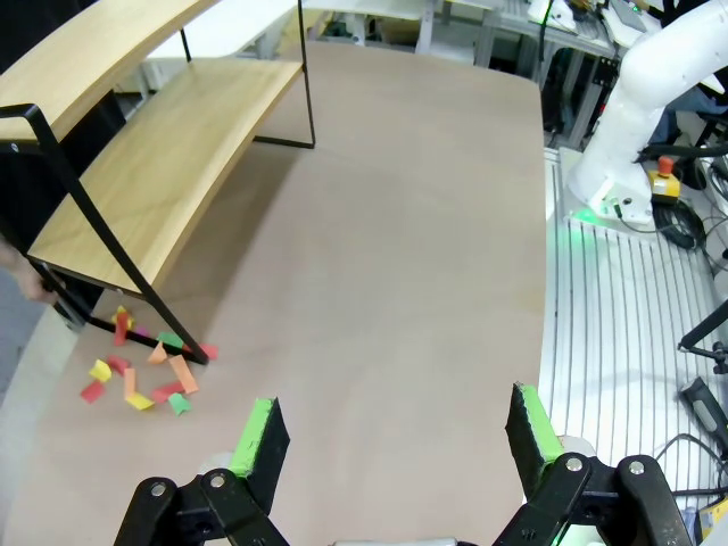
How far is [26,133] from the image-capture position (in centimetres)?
18.3

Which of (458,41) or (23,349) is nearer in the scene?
(23,349)

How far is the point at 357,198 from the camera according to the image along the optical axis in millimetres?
613

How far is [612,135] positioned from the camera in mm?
678

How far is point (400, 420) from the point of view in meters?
0.44

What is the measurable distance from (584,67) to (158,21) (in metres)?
2.37

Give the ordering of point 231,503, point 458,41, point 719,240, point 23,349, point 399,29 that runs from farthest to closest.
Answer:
point 399,29, point 458,41, point 23,349, point 719,240, point 231,503

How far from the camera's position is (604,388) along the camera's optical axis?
598 millimetres

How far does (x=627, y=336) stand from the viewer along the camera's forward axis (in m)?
0.65

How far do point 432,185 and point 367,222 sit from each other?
0.13 metres

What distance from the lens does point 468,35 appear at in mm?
2073

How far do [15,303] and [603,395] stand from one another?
1980mm

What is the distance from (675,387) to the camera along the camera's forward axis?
0.59 m

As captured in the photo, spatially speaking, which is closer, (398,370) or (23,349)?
(398,370)

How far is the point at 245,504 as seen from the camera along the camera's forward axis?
0.09m

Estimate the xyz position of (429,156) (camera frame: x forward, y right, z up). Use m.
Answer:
(0.670, 0.104, 0.207)

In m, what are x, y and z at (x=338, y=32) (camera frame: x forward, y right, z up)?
(2.409, -0.195, 1.647)

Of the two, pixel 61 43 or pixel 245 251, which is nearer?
pixel 61 43

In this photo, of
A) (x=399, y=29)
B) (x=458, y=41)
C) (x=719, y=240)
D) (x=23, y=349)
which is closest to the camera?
(x=719, y=240)

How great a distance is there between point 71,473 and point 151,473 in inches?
4.83

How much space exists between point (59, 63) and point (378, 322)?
44.2 centimetres

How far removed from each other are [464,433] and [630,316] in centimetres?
47.3

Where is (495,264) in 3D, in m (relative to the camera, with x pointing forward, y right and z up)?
(0.552, 0.176, 0.021)
